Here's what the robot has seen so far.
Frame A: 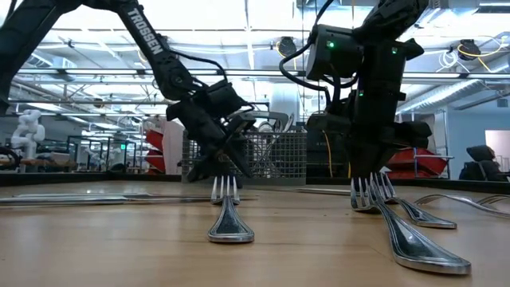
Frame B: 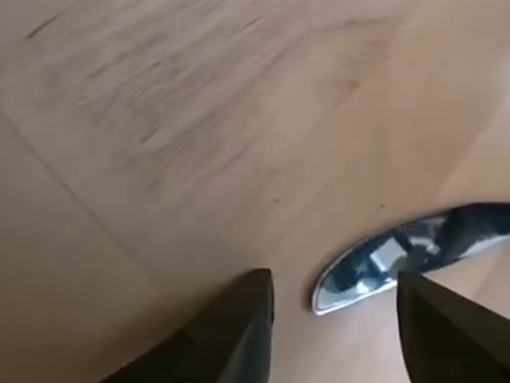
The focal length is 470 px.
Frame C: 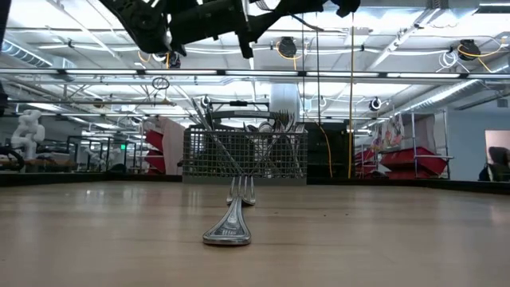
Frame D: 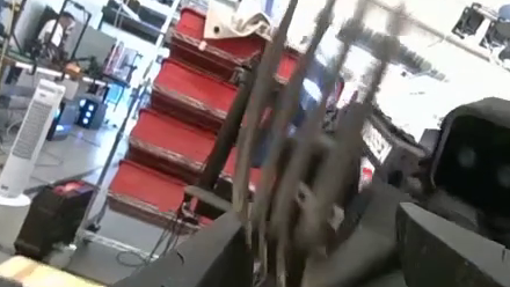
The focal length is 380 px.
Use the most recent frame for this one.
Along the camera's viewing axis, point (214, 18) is 216.2 cm out.
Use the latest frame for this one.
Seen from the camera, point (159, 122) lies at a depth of 232.2 cm.
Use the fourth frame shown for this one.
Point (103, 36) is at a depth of 466.2 cm.
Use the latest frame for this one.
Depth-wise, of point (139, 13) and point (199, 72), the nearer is point (199, 72).
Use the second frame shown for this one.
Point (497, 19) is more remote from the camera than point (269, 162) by 5.1 cm.
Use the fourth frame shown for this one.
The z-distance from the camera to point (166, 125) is 232.2 cm.
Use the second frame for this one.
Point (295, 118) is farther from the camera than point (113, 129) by 2.3 cm.
